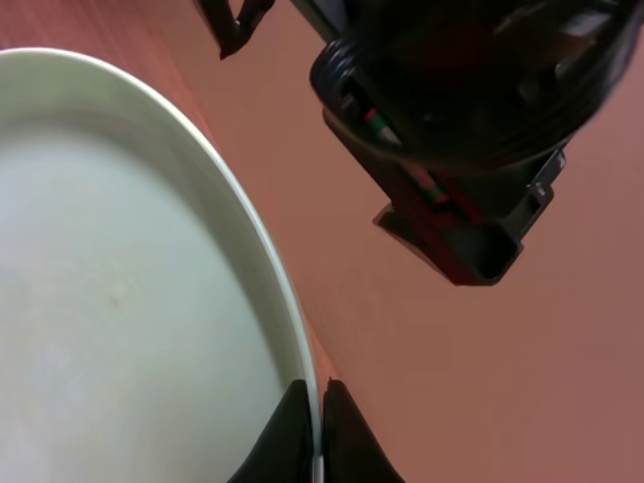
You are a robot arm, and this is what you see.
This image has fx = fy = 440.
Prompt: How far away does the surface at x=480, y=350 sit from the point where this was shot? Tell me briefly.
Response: 0.517 m from the camera.

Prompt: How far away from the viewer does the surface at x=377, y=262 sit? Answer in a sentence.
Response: The camera is 0.551 m from the surface at x=377, y=262.

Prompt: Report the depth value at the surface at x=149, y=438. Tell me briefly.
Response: Roughly 0.122 m.

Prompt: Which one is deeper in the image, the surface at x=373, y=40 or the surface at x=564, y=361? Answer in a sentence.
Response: That's the surface at x=564, y=361.

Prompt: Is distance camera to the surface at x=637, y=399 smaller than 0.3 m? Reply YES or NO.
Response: NO.

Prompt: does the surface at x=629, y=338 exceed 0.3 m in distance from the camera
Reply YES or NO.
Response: YES.

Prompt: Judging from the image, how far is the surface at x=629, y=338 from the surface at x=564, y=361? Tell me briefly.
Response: roughly 0.068 m

